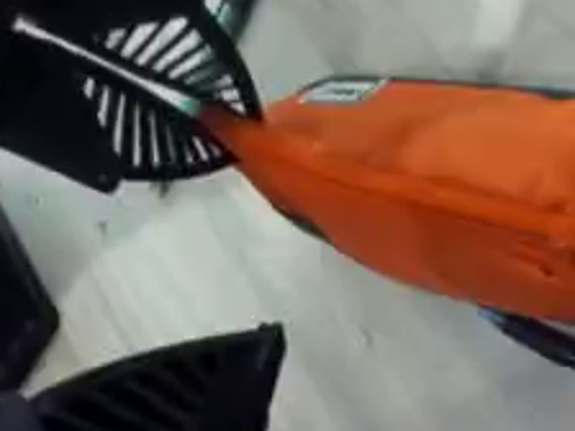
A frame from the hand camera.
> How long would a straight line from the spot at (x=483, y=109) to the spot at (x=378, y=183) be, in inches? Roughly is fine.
Roughly 2 in.
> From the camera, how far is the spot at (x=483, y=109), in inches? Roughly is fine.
Roughly 13 in.
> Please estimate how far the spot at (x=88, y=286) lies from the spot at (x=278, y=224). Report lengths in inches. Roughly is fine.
Roughly 6 in.
